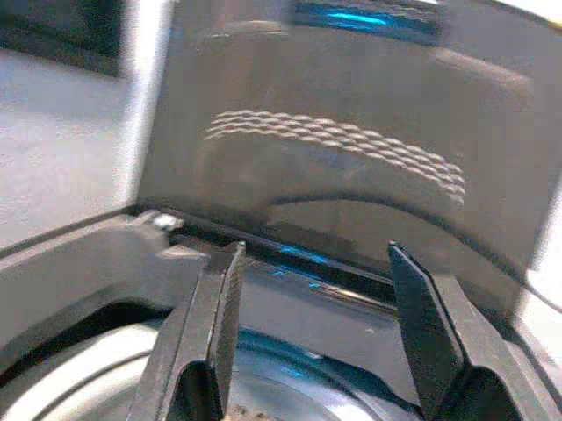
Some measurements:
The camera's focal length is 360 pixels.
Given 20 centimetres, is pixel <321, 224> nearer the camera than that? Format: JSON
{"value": false}
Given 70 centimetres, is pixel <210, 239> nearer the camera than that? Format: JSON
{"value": true}
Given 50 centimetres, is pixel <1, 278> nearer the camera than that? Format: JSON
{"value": true}
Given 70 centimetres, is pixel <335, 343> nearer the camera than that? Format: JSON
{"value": true}
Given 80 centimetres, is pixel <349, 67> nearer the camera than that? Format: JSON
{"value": true}
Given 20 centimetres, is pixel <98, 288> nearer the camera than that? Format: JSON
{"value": false}
